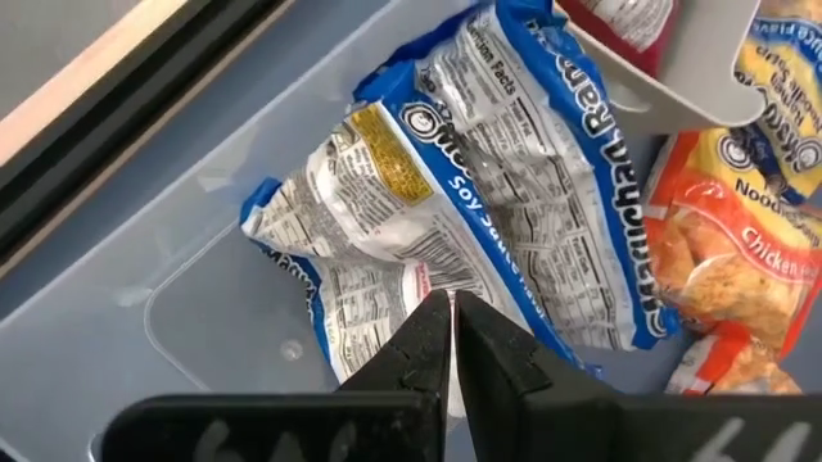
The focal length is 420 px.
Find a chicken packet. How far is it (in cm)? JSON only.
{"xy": [506, 72], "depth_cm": 12.0}
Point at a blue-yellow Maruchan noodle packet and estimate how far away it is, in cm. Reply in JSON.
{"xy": [780, 55], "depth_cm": 24.6}
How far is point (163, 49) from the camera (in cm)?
19.1
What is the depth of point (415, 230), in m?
0.13
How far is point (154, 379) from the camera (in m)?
0.20
